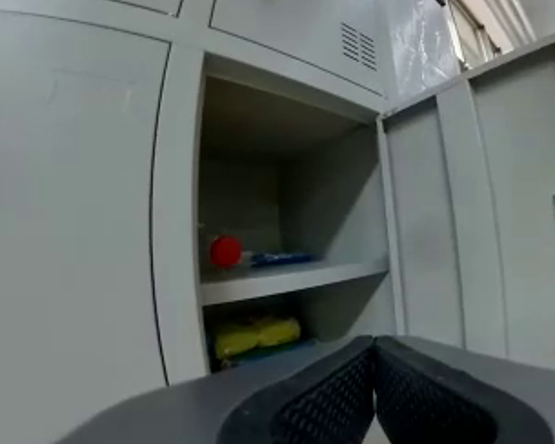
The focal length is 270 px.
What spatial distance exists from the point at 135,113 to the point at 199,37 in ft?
0.31

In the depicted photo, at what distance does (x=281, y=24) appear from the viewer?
0.904 ft

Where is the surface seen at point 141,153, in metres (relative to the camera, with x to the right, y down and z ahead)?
(-0.104, -0.049, 0.207)

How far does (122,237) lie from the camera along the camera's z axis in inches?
7.75

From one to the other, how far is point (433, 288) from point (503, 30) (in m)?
5.76

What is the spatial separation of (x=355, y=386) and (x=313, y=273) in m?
0.24

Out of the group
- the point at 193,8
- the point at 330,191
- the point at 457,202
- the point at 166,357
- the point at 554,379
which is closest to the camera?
the point at 554,379

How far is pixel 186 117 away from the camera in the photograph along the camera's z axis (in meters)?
0.22

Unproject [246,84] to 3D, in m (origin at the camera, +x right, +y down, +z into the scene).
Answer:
(-0.038, -0.141, 0.275)

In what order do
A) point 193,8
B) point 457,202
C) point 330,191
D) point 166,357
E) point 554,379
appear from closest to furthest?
point 554,379
point 166,357
point 193,8
point 457,202
point 330,191

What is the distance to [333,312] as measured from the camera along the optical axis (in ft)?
1.70

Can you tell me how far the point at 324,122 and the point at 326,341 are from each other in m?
0.42

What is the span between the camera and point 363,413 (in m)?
0.09

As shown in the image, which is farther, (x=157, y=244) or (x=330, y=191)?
(x=330, y=191)

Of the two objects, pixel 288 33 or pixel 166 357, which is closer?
pixel 166 357

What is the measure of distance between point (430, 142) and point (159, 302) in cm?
33.8

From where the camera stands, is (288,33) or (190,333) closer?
(190,333)

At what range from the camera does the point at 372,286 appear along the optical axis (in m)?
0.43

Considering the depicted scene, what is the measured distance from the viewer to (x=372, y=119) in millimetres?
355

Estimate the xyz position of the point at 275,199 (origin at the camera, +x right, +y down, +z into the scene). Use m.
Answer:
(-0.006, -0.055, 0.679)

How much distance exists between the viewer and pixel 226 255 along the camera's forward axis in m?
0.31

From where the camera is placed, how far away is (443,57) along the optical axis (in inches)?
23.14

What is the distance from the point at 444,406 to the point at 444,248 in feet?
0.94
